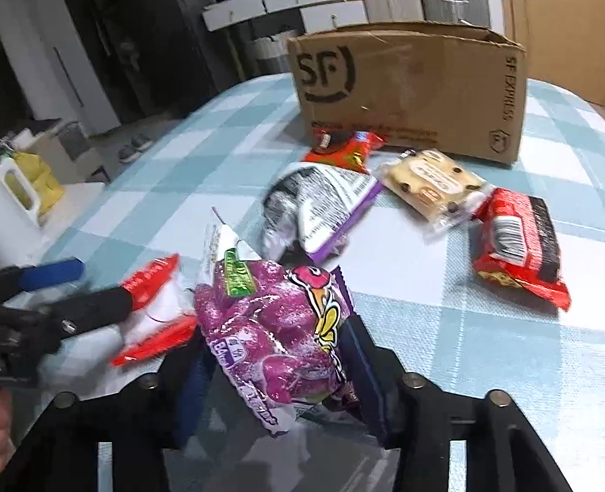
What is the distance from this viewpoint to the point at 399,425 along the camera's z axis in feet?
0.212

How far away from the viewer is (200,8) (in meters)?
1.478

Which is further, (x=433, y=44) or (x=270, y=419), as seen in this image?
(x=433, y=44)

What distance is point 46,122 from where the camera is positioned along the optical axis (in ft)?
4.324

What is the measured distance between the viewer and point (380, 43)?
0.184 meters

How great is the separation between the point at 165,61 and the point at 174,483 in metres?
2.420

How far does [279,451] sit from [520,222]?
0.163 m

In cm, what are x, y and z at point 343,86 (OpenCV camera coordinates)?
(3.5, -13.1, 22.4)

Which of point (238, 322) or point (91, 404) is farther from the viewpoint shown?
point (238, 322)

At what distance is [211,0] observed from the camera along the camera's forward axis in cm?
150.7

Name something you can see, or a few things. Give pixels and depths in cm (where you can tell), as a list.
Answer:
- purple candy bag [271, 328]: 9.6 cm
- clear biscuit pack [429, 184]
- silver-and-purple bag [315, 203]: 14.9 cm
- open cardboard box [408, 90]: 20.2 cm
- red-and-black pack [518, 244]: 12.3 cm
- red-orange pack [344, 144]: 21.9 cm

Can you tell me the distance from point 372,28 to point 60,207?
0.831m

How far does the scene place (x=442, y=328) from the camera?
0.135 metres

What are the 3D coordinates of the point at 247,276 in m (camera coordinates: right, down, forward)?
(-0.019, 0.011, 0.106)

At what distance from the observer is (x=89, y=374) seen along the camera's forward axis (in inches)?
5.98

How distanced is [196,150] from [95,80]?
2918 mm

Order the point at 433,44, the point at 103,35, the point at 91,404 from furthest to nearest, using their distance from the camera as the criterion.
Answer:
the point at 103,35 > the point at 433,44 > the point at 91,404

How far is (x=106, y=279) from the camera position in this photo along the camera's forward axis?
217 mm
